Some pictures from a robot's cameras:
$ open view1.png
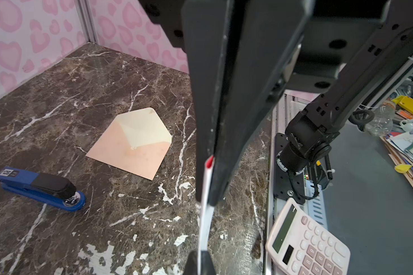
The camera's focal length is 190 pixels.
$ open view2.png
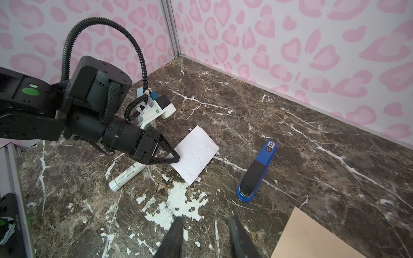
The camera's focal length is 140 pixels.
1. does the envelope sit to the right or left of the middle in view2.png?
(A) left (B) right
B
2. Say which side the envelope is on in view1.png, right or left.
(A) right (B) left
B
